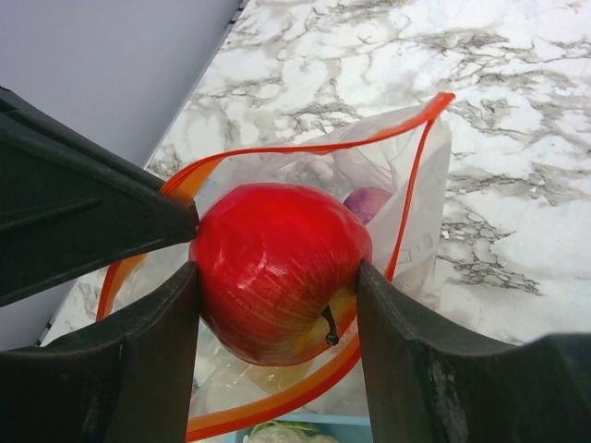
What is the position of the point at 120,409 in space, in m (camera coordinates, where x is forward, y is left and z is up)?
(0.071, 0.035, -0.037)

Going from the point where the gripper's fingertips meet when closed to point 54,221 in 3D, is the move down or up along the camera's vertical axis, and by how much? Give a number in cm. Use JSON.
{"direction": "up", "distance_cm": 2.0}

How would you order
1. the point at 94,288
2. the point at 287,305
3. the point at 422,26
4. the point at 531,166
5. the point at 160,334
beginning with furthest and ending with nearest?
the point at 94,288, the point at 422,26, the point at 531,166, the point at 287,305, the point at 160,334

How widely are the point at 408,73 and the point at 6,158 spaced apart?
1.393 ft

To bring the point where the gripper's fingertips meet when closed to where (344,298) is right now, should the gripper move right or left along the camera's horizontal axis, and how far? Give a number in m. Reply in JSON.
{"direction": "right", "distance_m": 0.024}

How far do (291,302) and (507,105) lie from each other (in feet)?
1.172

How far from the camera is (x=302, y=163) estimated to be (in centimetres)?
44.6

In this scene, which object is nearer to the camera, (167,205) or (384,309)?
(384,309)

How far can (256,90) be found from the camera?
0.536m

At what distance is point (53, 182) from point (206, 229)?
2.05 inches

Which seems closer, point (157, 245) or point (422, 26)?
point (157, 245)

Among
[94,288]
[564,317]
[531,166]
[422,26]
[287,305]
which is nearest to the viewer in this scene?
[287,305]

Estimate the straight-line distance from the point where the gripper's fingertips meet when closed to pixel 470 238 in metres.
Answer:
0.250

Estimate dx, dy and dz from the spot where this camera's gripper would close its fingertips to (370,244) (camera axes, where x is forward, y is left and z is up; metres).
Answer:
(0.004, -0.037, 0.011)

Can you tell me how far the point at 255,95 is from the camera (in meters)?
0.534

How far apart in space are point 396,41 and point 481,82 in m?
0.128

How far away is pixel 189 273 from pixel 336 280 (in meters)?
0.052

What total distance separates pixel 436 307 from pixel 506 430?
0.988 feet

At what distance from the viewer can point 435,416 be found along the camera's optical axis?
0.064m

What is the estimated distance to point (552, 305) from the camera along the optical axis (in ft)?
0.953

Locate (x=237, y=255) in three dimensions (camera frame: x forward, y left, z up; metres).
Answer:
(0.126, 0.021, -0.011)

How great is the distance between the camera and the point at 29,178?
111mm

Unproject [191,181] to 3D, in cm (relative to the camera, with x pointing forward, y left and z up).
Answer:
(13.8, 4.0, 1.6)

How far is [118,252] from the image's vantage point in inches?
5.17

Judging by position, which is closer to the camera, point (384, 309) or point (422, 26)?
point (384, 309)

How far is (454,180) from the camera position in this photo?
0.362 m

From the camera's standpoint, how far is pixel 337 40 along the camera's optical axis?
19.85 inches
